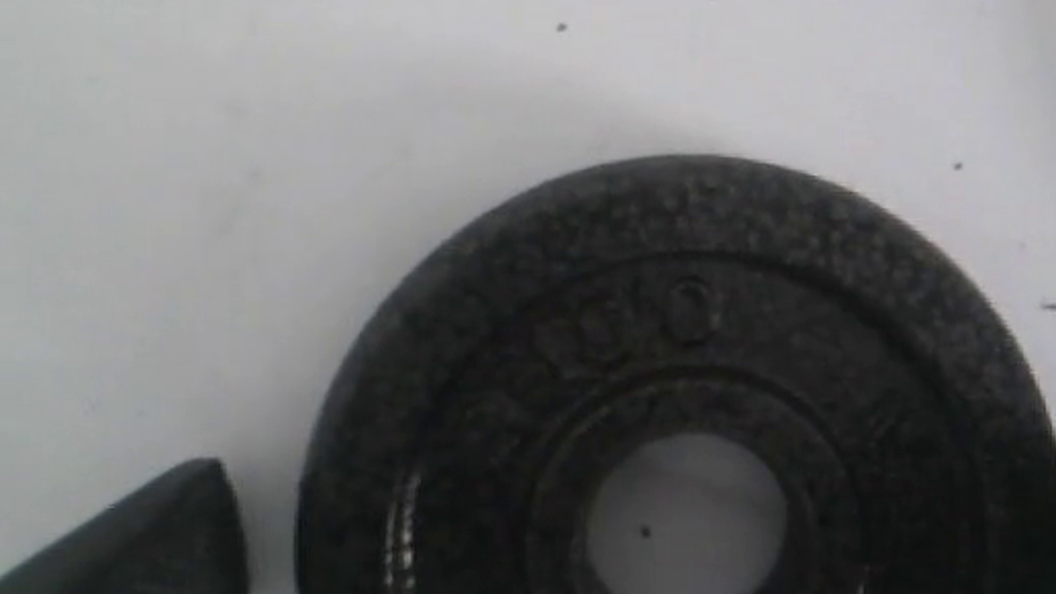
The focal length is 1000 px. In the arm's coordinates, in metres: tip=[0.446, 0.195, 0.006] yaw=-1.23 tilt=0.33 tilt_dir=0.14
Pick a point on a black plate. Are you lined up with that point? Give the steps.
Black plate: at (675, 309)
Going straight down, the gripper lands at: (659, 521)
Offset right in the image ≈ -0.001 m
Offset up in the image ≈ 0.028 m
Image right, in the arm's axes = (cos(yaw), sin(yaw)) = (cos(-1.23), sin(-1.23)) = (0.334, -0.942)
Image up, in the arm's axes = (-sin(yaw), cos(yaw)) = (0.942, 0.334)
Move = offset right × image right + offset up × image up = -0.001 × (0.334, -0.942) + 0.028 × (0.942, 0.334) = (0.026, 0.010) m
New position = tip + move = (0.446, 0.195) + (0.026, 0.010) = (0.472, 0.205) m
Distance to move = √(0.026² + 0.010²) = 0.028 m
Lined up (within 0.02 m)? 0.028 ≥ 0.02, so no
